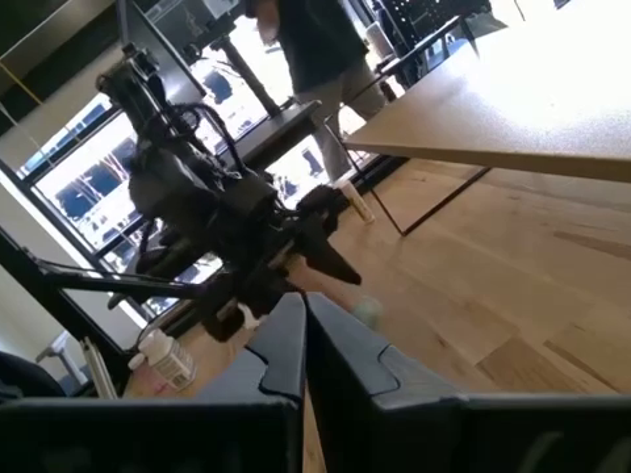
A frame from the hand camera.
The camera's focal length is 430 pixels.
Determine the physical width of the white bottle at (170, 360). Around 0.045 metres.
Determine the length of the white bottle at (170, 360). Around 0.088 metres.
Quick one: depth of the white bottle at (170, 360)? Around 0.584 metres.
